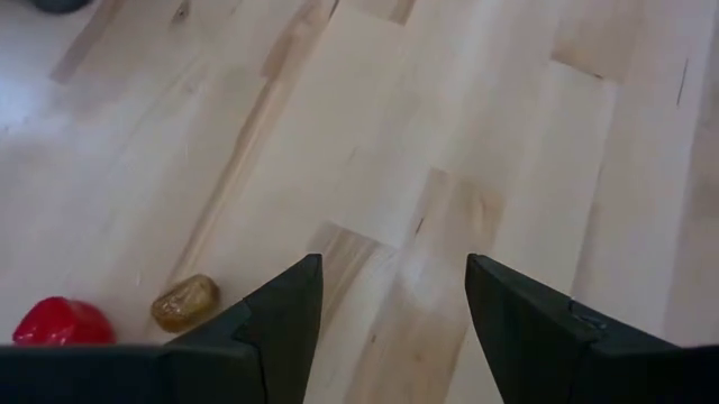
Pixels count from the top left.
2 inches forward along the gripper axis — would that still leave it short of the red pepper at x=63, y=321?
Nope.
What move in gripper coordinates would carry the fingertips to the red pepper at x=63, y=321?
13.6 centimetres left, 4.2 centimetres down, 2.9 centimetres forward.
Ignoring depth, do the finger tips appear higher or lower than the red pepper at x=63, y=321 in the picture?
Higher.
